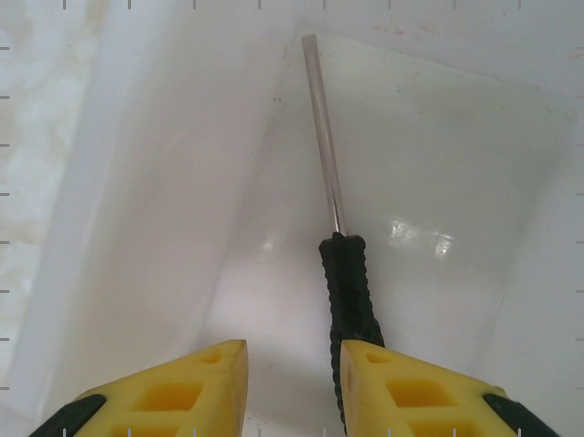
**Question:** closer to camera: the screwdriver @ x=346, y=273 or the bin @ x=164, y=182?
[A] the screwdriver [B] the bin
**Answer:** [A]

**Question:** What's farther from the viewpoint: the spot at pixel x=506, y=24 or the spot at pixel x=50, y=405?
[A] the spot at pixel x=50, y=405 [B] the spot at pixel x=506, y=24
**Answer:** [A]

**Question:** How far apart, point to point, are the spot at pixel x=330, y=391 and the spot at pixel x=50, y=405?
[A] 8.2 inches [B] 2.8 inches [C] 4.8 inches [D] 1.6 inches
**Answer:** [C]

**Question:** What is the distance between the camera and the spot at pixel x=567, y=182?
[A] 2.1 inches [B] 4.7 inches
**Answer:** [B]

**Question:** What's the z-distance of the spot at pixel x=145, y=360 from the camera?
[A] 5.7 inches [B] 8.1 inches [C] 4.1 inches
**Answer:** [A]

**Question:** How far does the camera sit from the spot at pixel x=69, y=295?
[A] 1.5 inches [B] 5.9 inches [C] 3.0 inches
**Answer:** [B]

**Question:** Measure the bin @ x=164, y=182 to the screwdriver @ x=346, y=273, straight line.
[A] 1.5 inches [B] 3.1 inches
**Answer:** [B]

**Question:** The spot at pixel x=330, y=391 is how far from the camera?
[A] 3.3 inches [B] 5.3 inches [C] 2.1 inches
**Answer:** [B]

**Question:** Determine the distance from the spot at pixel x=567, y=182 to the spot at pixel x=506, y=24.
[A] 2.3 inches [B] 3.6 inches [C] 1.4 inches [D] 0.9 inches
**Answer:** [A]

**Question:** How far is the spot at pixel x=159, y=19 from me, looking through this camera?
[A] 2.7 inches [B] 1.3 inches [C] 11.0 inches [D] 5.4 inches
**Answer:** [D]

